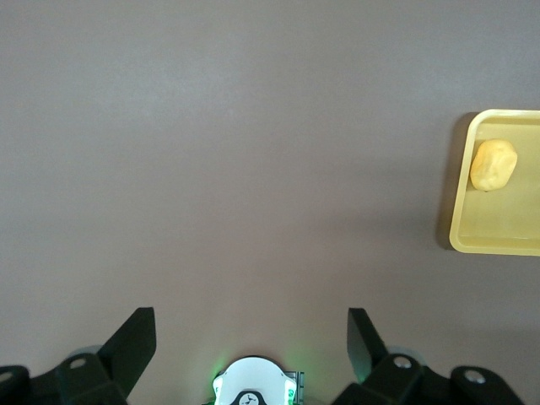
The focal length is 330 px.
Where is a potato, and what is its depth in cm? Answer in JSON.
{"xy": [495, 159], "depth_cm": 55.9}
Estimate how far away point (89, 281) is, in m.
0.707
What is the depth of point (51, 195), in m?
0.662
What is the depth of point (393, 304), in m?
0.679
